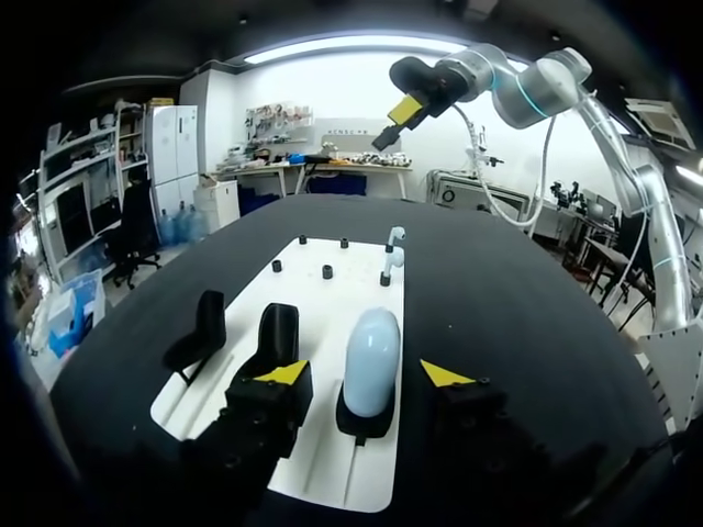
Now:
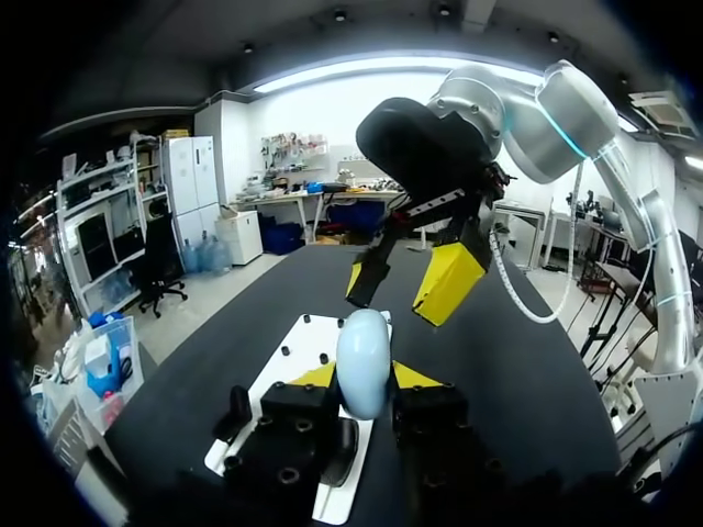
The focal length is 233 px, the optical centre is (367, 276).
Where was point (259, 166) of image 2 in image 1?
[242, 137]
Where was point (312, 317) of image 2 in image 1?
[309, 240]
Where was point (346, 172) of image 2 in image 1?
[330, 146]
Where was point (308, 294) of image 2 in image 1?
[300, 225]
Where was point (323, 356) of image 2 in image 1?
[326, 267]
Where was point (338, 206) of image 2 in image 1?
[320, 179]
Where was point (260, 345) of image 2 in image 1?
[243, 268]
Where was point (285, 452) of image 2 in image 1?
on the gripper
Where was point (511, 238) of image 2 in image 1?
hidden
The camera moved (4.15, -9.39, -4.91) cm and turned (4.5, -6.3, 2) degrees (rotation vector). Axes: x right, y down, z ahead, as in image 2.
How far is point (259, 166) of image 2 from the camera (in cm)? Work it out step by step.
Match in image 1: (242, 137)
Lens distortion: too large to triangulate
Estimated depth ~ 319.0 cm
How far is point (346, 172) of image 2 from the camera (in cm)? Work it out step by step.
Match in image 1: (330, 146)
Lens distortion: too large to triangulate
Estimated depth ~ 288.8 cm
